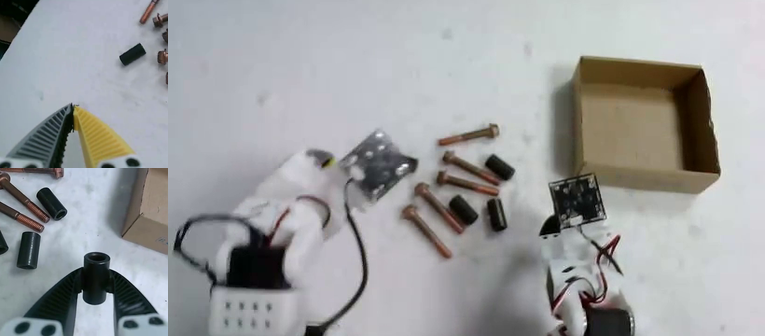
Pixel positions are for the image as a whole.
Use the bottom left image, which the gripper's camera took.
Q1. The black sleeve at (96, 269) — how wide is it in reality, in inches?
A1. around 0.9 inches

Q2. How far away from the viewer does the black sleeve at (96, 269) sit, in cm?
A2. around 11.2 centimetres

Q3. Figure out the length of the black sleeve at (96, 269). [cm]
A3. around 4.0 centimetres

